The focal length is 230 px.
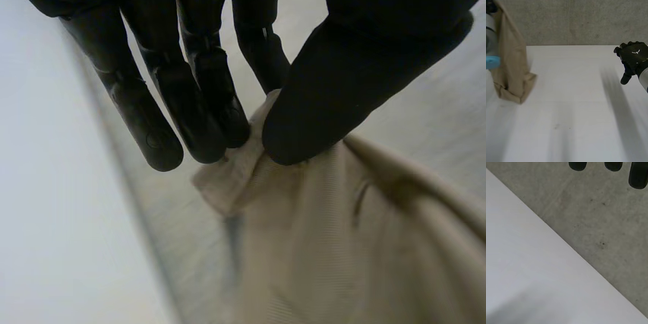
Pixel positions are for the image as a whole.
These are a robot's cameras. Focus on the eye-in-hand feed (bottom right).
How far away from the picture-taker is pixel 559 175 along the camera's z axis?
2.314ft

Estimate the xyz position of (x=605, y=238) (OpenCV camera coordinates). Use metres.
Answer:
(0.118, -0.012, 0.681)

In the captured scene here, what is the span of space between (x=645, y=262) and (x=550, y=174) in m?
0.40

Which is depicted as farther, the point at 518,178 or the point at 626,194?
the point at 518,178

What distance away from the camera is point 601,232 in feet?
2.24

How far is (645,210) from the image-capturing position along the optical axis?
62.6cm

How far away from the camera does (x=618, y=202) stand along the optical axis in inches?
25.62

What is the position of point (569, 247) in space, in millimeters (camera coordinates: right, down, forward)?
(9, 15, 714)

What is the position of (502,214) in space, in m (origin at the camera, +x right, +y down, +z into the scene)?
(-0.183, -0.079, 0.642)

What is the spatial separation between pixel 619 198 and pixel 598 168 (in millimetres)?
107

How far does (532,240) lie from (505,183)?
27.1 centimetres

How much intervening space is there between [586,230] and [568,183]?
0.16 meters

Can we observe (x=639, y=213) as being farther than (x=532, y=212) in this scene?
No

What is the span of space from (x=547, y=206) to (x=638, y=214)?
288 mm

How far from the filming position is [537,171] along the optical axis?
0.73 metres

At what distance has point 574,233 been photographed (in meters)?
0.71

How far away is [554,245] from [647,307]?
33.2cm

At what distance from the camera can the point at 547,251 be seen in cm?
63.3

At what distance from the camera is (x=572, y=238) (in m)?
0.72

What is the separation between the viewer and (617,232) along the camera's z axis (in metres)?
0.66
